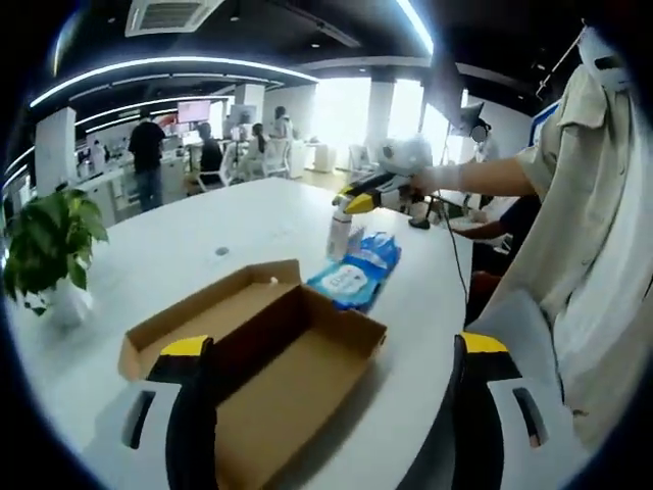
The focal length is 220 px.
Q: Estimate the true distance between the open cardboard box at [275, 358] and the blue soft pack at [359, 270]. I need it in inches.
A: 10.4 inches.
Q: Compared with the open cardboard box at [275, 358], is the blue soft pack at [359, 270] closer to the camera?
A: No.
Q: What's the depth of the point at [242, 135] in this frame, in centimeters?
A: 319.7 centimeters.
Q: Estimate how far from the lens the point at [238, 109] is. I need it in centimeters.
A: 288.0 centimeters.
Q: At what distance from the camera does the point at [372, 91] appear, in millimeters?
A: 4246 millimeters.
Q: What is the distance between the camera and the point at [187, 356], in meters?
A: 0.070 meters.
